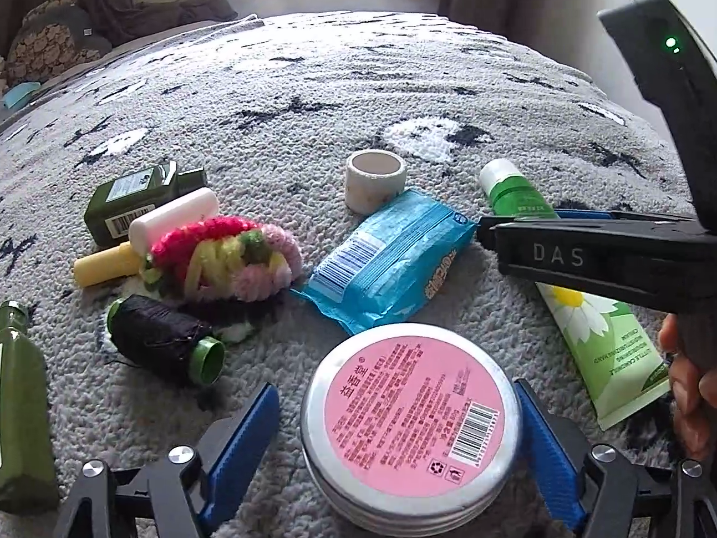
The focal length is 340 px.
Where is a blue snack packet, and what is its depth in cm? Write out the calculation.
Pixel: (389, 265)
Edge pixels: (356, 228), (427, 302)
Apparent size = √((427 − 356)² + (302 − 228)²) = 103 px
Physical size ≈ 4.7 cm
Distance = focal length × physical size ÷ apparent size = 340 × 4.7 ÷ 103 = 15.5 cm
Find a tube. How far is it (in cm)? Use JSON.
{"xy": [589, 315], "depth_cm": 13.8}
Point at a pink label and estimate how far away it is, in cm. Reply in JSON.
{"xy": [412, 427], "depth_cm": 8.9}
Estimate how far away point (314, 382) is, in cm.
9.7
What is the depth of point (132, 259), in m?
0.138
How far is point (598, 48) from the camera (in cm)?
98.9
